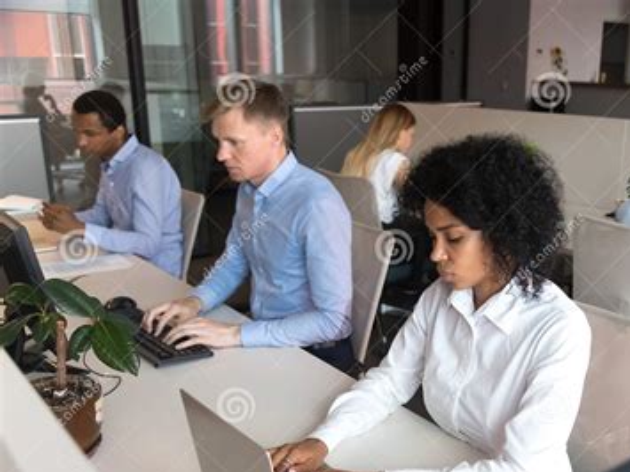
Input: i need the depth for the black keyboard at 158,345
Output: That's 2.91 m.
